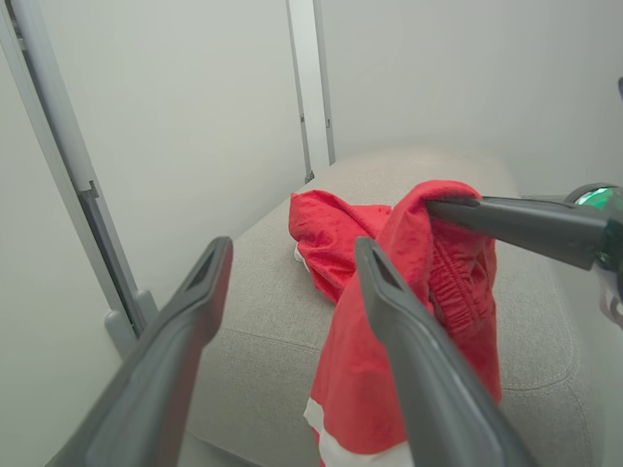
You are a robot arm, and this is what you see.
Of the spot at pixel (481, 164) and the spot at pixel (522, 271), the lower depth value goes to the spot at pixel (522, 271).
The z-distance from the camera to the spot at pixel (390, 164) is 0.92 m.
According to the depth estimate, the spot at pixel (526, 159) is 1.12 m from the camera.
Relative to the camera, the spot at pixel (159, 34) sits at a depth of 0.70 m.
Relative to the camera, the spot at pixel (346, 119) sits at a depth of 1.30 m.
